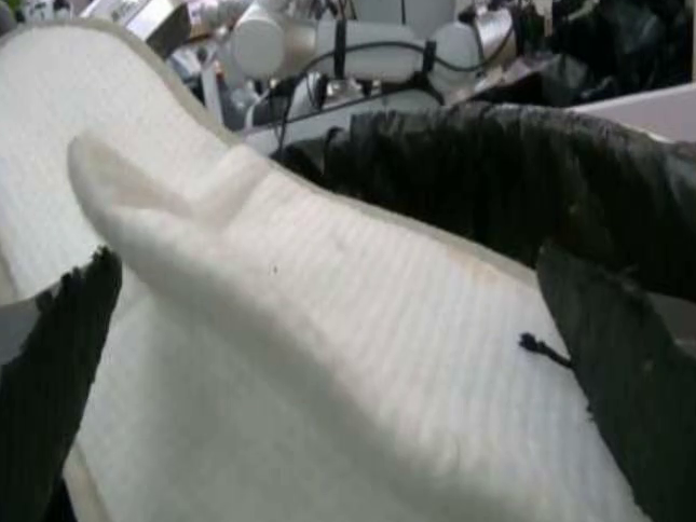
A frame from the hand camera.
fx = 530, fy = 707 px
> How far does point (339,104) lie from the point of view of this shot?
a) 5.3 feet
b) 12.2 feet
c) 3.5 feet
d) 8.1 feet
c
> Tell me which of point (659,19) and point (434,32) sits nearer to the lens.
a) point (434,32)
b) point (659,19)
a
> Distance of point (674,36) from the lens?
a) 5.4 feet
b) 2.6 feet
a
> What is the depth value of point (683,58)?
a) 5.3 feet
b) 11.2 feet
a
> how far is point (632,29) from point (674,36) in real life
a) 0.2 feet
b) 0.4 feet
b
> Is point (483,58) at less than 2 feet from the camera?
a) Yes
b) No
b
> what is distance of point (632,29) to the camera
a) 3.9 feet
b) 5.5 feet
b
